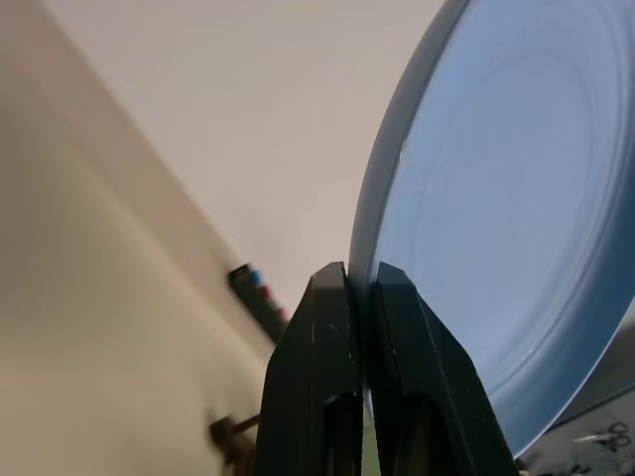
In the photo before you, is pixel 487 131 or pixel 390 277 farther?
pixel 487 131

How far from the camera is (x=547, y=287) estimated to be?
0.186m

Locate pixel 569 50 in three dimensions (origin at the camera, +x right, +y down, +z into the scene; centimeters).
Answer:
(8.3, -6.3, 12.8)

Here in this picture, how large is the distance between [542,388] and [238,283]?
459 mm

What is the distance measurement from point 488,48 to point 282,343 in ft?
0.314

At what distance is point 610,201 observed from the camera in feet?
0.609

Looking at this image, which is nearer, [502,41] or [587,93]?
[502,41]

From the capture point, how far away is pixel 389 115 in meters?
0.081

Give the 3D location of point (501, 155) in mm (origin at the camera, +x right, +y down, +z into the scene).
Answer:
(62, -29, 130)

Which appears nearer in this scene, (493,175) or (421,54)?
(421,54)

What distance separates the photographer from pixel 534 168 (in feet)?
0.478

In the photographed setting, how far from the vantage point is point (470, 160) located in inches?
4.76

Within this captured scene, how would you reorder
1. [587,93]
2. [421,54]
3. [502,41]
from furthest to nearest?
[587,93], [502,41], [421,54]

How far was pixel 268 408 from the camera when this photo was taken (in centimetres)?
6.1

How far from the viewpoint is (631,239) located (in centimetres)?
19.1

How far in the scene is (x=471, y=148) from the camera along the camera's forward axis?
12.0cm

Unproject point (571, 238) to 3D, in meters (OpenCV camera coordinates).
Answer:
(0.122, -0.001, 0.186)

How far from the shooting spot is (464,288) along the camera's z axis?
143mm

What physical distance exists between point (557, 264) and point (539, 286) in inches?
0.58

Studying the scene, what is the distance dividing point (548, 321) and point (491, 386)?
4.7 centimetres

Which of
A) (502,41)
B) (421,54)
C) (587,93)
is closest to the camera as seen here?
(421,54)

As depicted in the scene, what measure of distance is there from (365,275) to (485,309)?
101 millimetres
